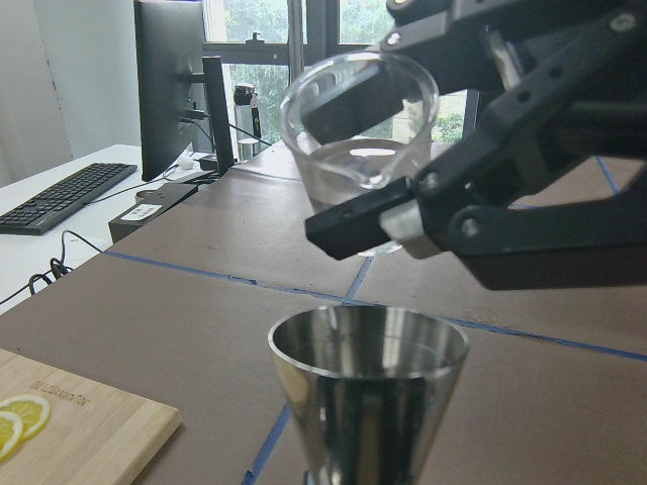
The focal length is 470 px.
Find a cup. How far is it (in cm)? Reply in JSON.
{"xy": [358, 113], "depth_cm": 16.6}
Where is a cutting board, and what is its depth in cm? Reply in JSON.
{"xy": [104, 431], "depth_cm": 40.5}
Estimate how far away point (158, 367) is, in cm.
50.3
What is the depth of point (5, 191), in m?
1.247
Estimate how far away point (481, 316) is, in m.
0.580
